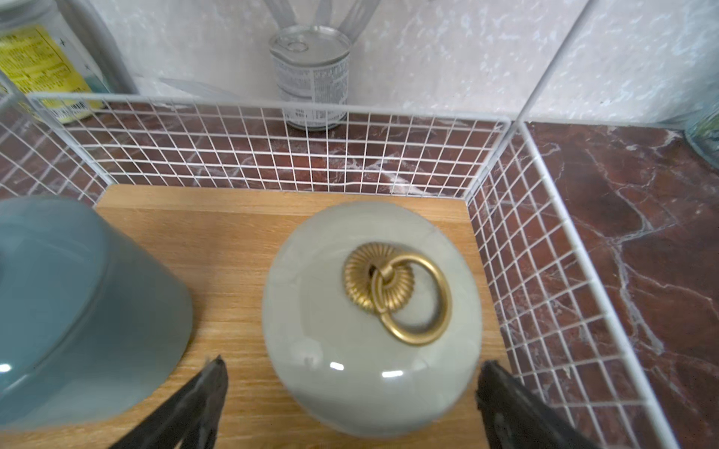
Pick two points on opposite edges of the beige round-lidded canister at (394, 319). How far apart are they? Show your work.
True span ≈ 7.0 cm
Edge pixels: (262, 319), (482, 319)
Span in the image = 482 - 262 = 220 px
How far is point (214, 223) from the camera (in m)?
0.189
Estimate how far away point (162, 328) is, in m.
0.120
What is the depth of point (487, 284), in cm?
17.4
